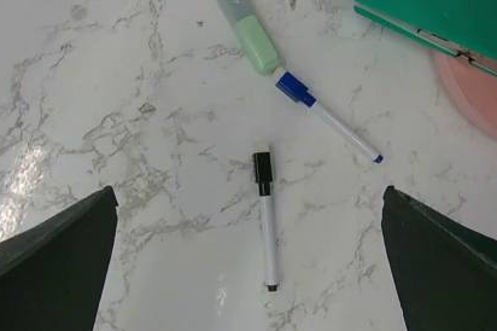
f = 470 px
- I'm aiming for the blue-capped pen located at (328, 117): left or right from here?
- right
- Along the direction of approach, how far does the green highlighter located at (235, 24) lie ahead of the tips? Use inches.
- 9.3 in
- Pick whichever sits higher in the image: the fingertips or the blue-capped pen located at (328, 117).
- the blue-capped pen located at (328, 117)
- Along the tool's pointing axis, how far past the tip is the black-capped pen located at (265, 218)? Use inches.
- 4.2 in
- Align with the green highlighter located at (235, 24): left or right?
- left
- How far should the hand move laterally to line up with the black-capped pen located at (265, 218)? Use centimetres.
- right: 1.2 cm
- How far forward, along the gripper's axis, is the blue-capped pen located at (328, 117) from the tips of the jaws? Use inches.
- 7.0 in
